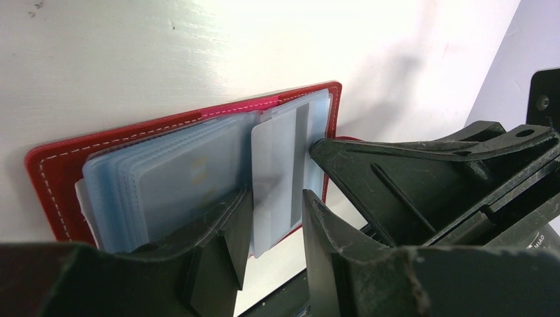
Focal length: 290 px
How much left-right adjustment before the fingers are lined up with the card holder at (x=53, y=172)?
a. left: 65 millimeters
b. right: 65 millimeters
a. left: 65 millimeters
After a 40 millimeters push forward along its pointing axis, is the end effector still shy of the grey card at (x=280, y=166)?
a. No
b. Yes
a. No
